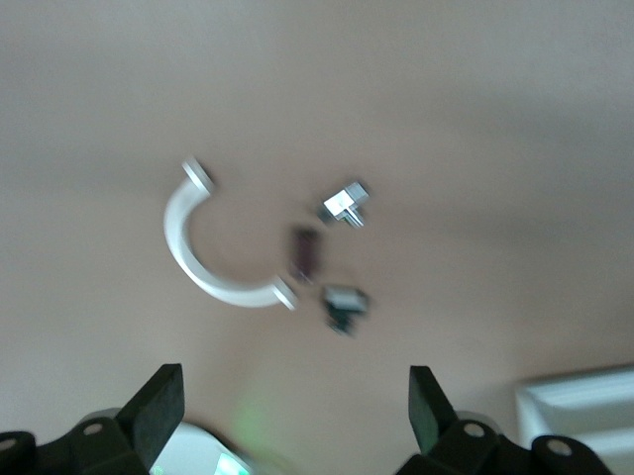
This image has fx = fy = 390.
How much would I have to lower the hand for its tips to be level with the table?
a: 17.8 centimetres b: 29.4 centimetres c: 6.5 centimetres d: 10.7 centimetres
b
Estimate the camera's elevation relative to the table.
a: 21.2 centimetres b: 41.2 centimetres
b
